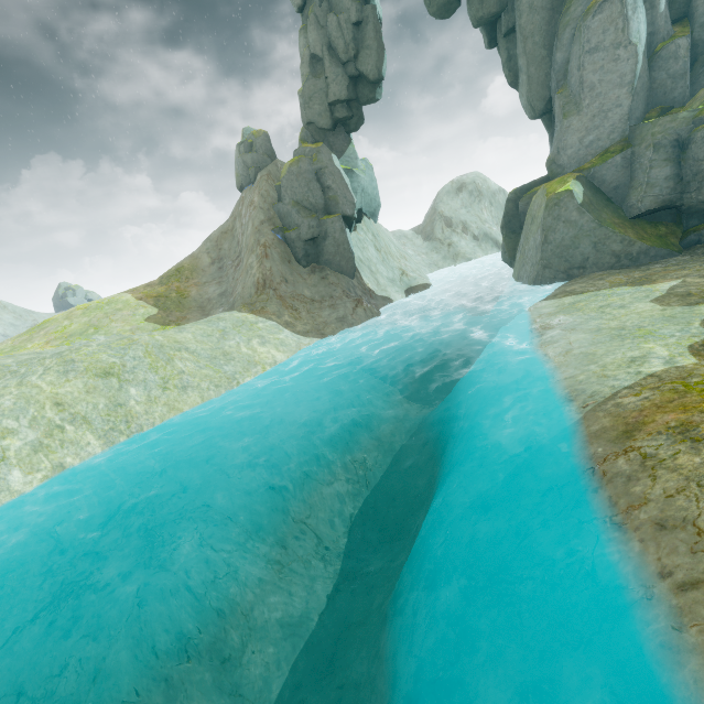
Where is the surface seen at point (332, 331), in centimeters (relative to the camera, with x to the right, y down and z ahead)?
(-139, -148, 2473)

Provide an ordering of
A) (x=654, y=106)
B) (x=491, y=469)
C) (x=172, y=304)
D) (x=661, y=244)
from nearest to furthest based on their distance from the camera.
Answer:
(x=491, y=469), (x=661, y=244), (x=654, y=106), (x=172, y=304)

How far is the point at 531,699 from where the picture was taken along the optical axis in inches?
177

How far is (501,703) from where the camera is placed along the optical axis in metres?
4.73

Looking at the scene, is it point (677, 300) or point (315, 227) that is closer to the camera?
point (677, 300)

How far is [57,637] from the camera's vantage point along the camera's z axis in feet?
29.7

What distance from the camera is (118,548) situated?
11186 millimetres

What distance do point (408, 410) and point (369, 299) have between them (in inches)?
507

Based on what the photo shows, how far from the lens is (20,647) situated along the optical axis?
8.92 m

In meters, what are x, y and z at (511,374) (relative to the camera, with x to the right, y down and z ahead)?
(5.31, 0.73, 11.73)

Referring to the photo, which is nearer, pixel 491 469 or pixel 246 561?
pixel 491 469

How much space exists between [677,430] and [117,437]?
17442mm

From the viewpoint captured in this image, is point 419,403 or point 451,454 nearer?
point 451,454

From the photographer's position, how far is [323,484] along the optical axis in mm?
15672

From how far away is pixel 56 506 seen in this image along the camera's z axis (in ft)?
39.8

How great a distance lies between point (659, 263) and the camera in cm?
1779

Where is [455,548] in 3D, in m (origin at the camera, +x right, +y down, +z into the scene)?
(2.14, 4.04, 7.27)

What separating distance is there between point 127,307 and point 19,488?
61.0ft

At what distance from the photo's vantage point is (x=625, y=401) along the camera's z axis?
717cm

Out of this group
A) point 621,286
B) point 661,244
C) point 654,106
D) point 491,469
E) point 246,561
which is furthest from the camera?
point 654,106

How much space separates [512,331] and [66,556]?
59.4 feet

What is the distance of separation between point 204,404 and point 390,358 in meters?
13.4

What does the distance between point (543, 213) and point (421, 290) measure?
13.9m
